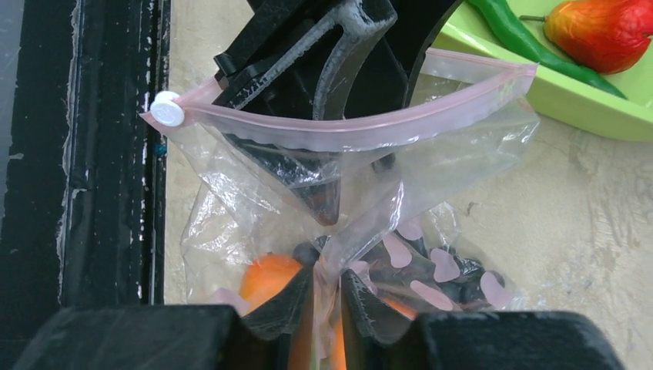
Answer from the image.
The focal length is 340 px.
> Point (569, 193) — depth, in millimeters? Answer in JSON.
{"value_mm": 281}
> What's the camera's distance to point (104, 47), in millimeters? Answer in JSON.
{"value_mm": 292}
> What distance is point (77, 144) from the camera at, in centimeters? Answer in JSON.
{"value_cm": 28.0}
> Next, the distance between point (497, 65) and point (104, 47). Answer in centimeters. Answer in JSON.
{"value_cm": 31.8}
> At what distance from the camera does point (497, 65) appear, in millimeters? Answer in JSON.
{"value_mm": 182}
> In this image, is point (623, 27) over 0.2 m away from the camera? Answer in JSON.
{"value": true}
